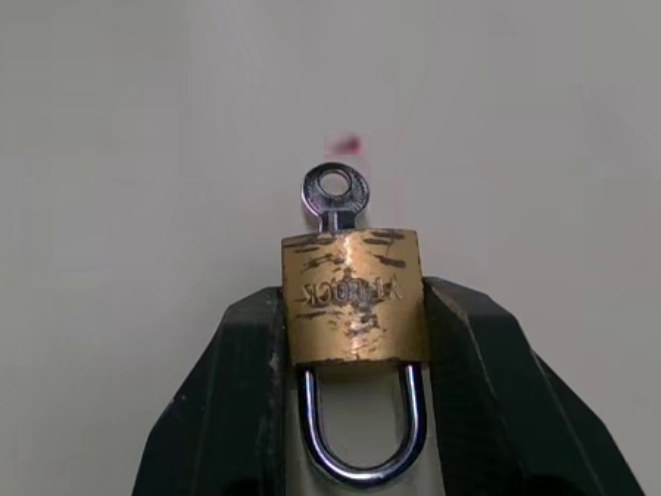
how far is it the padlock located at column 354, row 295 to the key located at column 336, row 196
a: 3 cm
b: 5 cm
a
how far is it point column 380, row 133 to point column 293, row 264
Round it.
4 cm
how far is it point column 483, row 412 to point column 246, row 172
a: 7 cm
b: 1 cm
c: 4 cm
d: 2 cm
a
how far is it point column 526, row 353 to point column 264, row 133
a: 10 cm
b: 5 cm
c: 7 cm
c
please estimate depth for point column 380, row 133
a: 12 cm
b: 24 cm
a
